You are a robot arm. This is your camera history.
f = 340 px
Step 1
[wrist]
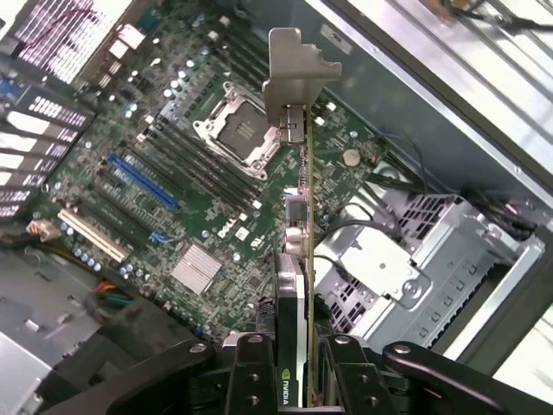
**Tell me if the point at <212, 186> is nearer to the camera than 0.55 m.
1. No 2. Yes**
2

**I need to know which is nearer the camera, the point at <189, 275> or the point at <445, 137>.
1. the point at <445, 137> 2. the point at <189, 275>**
1

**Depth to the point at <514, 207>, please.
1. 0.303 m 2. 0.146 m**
1

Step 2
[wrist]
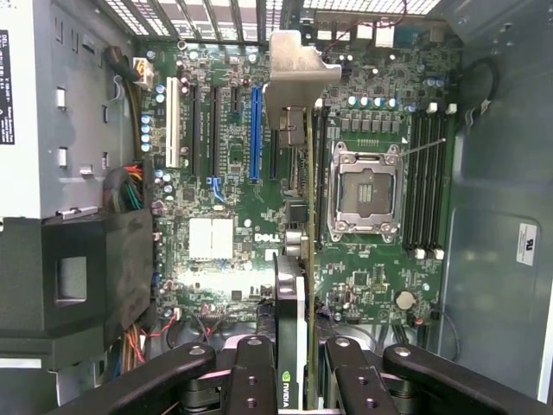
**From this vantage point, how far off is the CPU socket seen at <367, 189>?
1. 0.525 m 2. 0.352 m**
2

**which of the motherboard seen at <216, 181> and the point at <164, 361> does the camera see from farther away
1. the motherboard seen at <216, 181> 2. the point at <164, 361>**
1

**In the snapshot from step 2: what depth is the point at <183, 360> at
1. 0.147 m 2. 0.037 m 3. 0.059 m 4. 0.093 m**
4

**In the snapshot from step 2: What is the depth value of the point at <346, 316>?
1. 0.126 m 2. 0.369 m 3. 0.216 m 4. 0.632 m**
2

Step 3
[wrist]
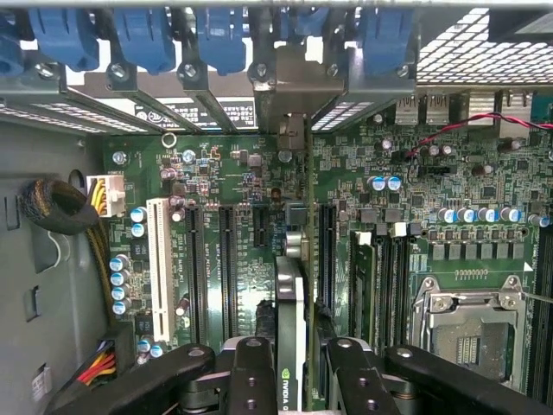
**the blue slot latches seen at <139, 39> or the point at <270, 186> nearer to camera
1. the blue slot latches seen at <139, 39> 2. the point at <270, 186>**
1

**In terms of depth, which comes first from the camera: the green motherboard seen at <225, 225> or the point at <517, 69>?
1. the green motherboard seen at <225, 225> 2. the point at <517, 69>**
2

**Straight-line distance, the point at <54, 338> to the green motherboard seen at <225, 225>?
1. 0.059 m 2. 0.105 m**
2

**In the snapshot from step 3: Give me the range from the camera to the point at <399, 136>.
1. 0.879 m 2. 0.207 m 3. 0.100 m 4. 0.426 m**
2

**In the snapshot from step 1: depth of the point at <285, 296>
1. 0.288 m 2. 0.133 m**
2

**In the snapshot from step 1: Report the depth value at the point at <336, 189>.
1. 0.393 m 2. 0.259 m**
1

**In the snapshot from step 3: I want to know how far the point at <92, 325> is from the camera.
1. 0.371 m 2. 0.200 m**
2

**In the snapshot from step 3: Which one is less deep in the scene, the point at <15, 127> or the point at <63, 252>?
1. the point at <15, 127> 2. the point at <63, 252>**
1

